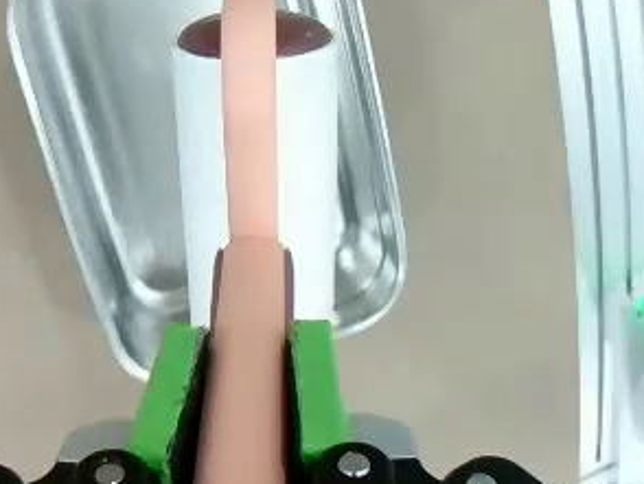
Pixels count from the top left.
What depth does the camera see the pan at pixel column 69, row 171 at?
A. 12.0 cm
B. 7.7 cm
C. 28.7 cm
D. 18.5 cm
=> C. 28.7 cm
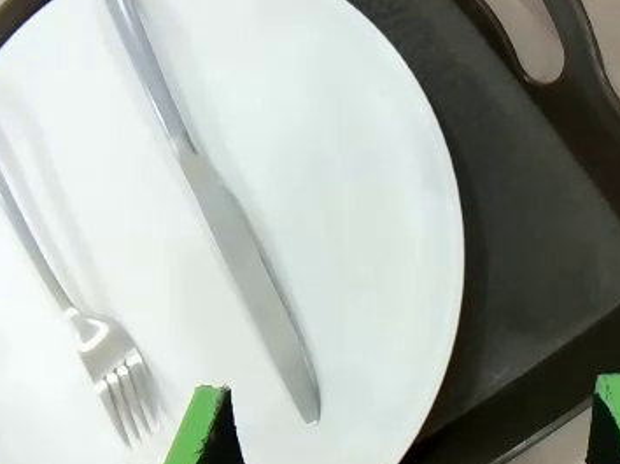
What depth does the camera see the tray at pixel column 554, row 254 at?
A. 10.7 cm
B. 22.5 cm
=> B. 22.5 cm
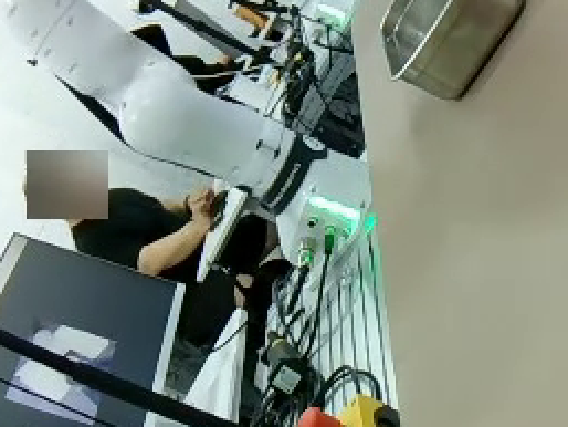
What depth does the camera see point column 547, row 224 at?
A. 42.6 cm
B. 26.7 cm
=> A. 42.6 cm
